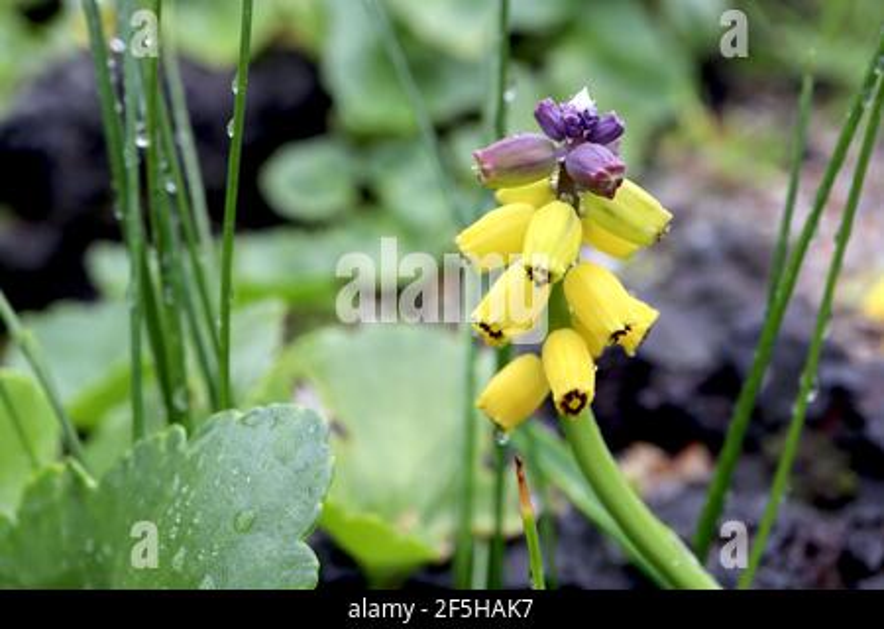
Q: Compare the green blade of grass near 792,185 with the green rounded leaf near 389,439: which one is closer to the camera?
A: the green blade of grass
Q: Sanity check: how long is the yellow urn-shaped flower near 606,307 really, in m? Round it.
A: 0.01 m
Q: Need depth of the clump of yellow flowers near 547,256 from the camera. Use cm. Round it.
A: 21 cm
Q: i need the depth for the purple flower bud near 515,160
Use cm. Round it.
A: 22 cm
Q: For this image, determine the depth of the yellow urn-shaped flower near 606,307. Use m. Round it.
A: 0.22 m
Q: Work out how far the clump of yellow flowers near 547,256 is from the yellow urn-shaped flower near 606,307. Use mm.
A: 10 mm
